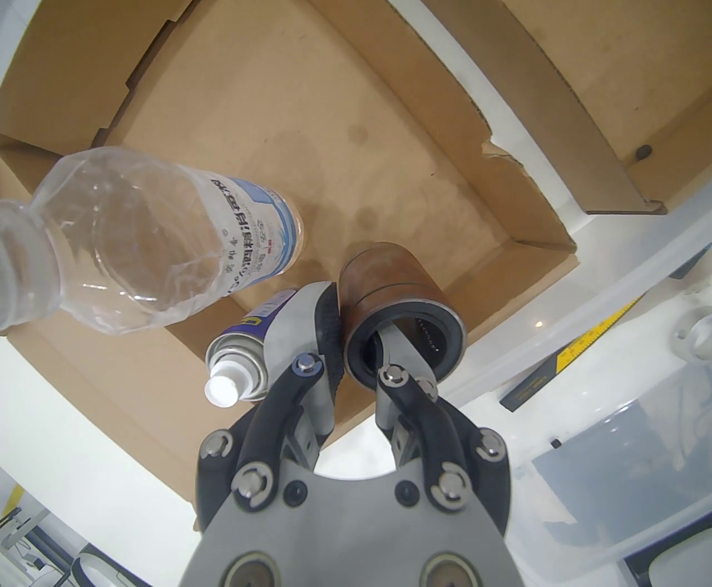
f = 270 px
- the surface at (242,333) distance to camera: 14 cm
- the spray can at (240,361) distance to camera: 13 cm
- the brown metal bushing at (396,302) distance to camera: 11 cm
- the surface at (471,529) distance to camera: 5 cm
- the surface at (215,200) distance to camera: 10 cm
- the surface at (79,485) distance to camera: 37 cm
